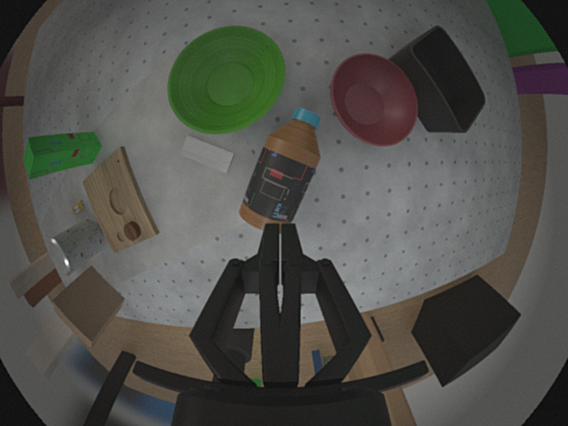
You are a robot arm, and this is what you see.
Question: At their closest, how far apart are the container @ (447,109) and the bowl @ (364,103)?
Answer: 0.5 centimeters.

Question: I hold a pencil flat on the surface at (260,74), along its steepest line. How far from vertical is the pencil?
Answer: 47°.

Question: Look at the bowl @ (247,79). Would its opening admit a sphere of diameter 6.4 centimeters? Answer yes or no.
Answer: Yes.

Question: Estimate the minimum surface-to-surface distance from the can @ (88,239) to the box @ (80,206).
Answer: 2.1 centimeters.

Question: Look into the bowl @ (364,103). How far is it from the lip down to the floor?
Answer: 4.0 centimeters.

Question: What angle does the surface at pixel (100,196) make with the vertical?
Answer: 90°.

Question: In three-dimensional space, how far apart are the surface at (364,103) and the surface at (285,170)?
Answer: 15.3 centimeters.

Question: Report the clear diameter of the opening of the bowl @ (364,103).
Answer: 11.4 centimeters.

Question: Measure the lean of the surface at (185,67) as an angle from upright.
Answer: 43°.

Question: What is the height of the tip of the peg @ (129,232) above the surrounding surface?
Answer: 1.3 centimeters.

